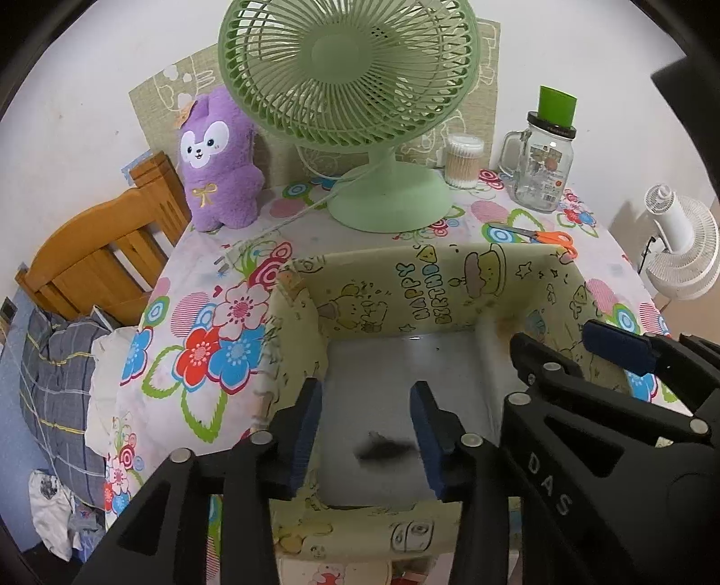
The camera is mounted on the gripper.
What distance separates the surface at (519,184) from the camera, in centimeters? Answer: 32.3
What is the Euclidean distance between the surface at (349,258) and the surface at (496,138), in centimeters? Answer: 41.9
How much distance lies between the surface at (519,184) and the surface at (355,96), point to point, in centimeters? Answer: 28.0
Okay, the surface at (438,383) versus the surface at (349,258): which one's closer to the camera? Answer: surface at (349,258)
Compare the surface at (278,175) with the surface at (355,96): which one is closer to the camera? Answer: surface at (355,96)
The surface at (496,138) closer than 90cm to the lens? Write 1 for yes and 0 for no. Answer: 1
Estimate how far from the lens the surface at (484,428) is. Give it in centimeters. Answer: 17.9
